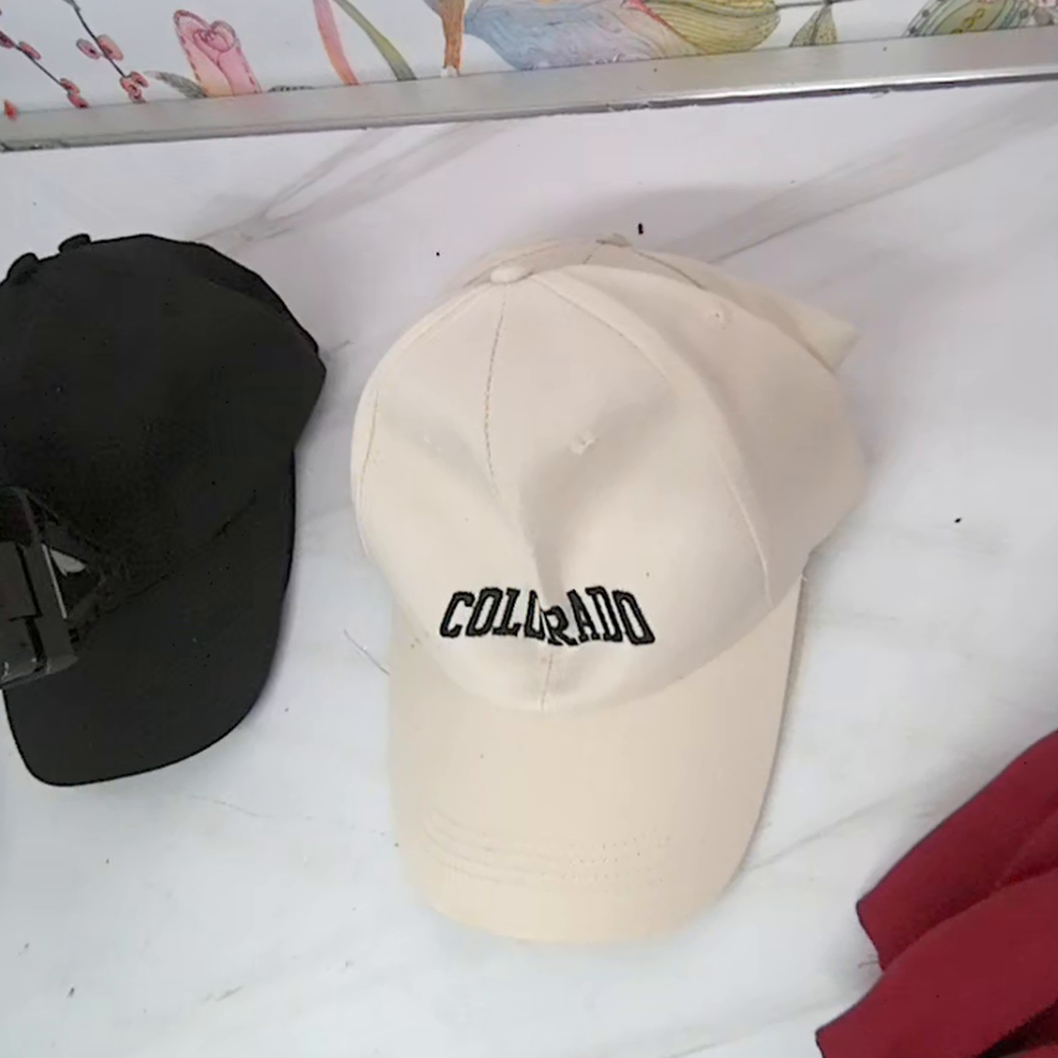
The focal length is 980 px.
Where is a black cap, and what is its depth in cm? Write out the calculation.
Location: (129, 371)
Opposite edges: (95, 242), (213, 741)
Apparent span = √((213 − 95)² + (741 − 242)²) = 513 px
Physical span ≈ 23.4 cm
Depth = focal length × physical span ÷ apparent span = 980 × 23.4 ÷ 513 = 44.7 cm
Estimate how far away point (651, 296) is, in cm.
31.7
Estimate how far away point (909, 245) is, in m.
0.405
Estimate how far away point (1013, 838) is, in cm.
28.5
